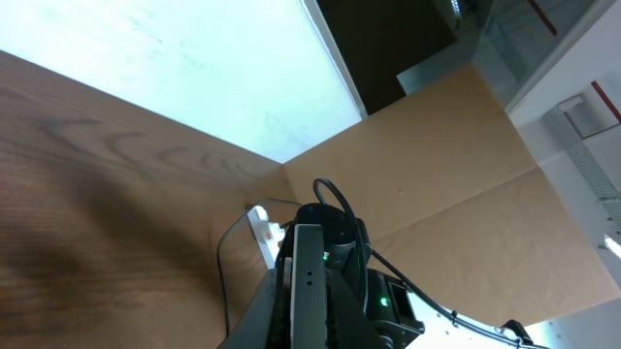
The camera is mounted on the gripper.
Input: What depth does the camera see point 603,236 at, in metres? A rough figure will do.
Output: ~2.7 m.
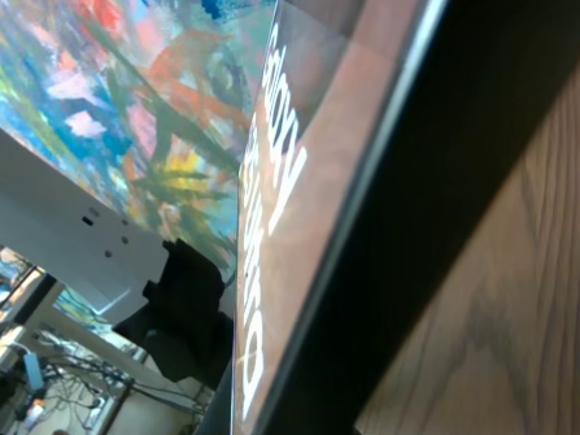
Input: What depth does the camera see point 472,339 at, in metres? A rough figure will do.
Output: ~0.3 m.
